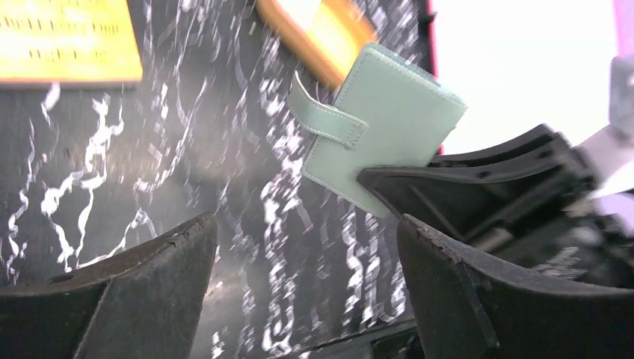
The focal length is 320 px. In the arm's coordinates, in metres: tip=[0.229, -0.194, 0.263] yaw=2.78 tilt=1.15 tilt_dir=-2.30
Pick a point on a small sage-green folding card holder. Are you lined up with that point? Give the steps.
Small sage-green folding card holder: pixel (388, 121)
Going straight down, the gripper lands at: (164, 225)
Gap right in the picture: about 0.071 m
Gap up in the picture: about 0.064 m
Picture right, in the arm's axes = (cos(yaw), sin(yaw)) = (cos(2.78), sin(2.78)) = (-0.935, 0.354)
Picture up, in the arm's axes = (-sin(yaw), cos(yaw)) = (-0.354, -0.935)
Move = gap right * picture right + gap up * picture up = 0.071 * (-0.935, 0.354) + 0.064 * (-0.354, -0.935) = (-0.089, -0.035) m
New position = tip + move = (0.229, -0.194) + (-0.089, -0.035) = (0.140, -0.229) m
Length of the move = sqrt((-0.089)^2 + (-0.035)^2) = 0.096 m
Lined up (within 0.02 m)? 0.096 >= 0.02, so no
